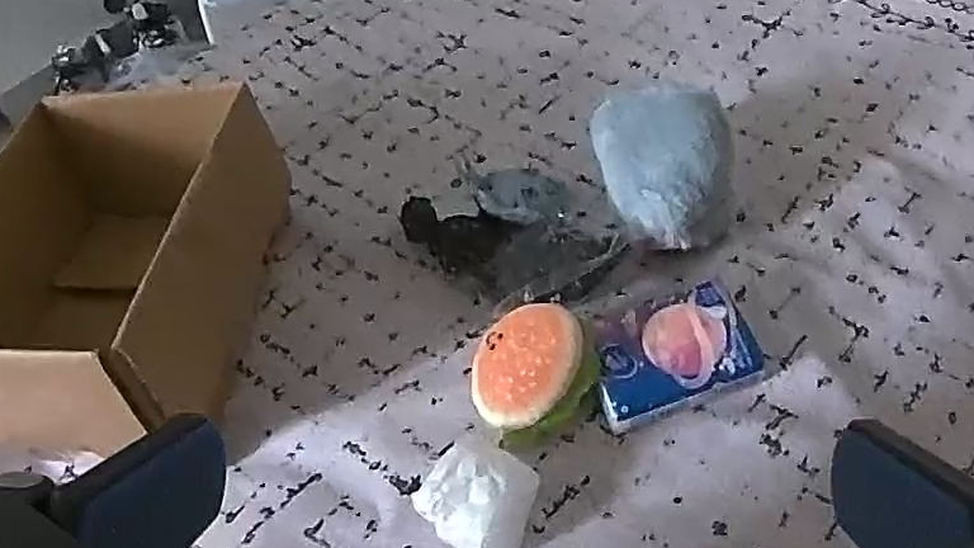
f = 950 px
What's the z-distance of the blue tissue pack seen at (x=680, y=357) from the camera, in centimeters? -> 41.0cm
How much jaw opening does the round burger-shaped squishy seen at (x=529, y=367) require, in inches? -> 2.3in
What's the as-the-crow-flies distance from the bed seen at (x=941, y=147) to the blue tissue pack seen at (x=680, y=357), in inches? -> 9.3in
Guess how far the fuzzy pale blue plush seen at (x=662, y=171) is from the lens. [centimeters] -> 46.4cm
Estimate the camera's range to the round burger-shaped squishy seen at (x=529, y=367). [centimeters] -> 40.0cm
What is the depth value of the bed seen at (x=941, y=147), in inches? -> 20.8in
